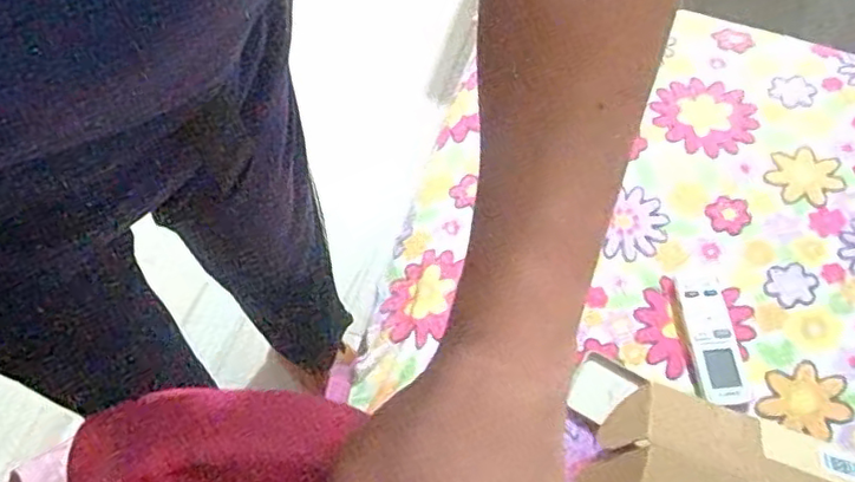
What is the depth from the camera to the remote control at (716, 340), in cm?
75.0
